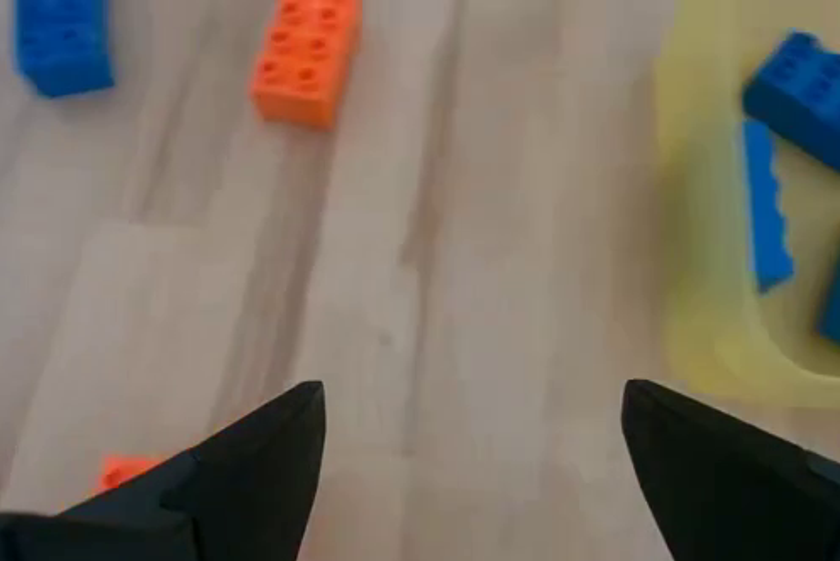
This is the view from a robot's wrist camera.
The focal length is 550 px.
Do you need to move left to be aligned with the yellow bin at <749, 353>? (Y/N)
N
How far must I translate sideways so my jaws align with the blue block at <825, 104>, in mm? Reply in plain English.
155 millimeters right or so.
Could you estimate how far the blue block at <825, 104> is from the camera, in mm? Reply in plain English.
The depth is 220 millimeters.
